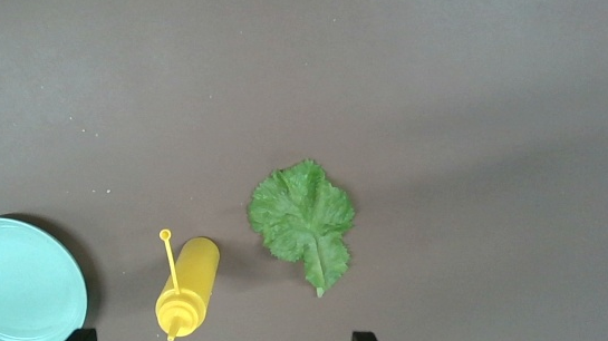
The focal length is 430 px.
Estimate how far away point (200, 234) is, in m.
0.53
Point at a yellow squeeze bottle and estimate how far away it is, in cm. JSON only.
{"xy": [181, 305], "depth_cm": 39.2}
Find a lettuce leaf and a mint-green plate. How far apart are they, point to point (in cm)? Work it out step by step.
Lettuce leaf: at (302, 215), depth: about 51.3 cm
Mint-green plate: at (5, 283), depth: about 54.7 cm
Gap in the image plane: about 38.7 cm
Depth gap = 54.7 - 51.3 = 3.4 cm
Straight-line distance = sqrt(gap in the image plane^2 + depth gap^2) = sqrt(38.7^2 + 3.4^2) = 38.8 cm
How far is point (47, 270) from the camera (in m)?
0.54
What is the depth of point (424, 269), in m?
0.54
